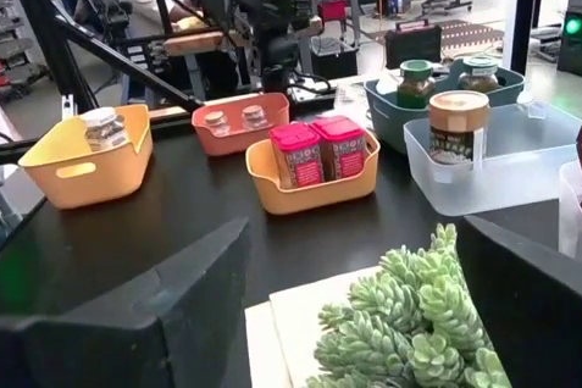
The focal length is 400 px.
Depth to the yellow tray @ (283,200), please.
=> 17.7 inches.
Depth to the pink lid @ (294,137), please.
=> 18.0 inches.
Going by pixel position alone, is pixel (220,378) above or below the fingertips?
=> Below.
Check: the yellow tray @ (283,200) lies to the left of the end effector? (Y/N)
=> Y.
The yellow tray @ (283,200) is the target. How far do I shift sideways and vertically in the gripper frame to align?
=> 2.0 inches left and 5.3 inches down.
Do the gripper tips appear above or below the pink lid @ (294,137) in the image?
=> Below.
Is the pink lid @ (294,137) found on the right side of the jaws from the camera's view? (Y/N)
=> N.
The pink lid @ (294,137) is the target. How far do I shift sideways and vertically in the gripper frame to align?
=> 1.5 inches left and 2.8 inches down.
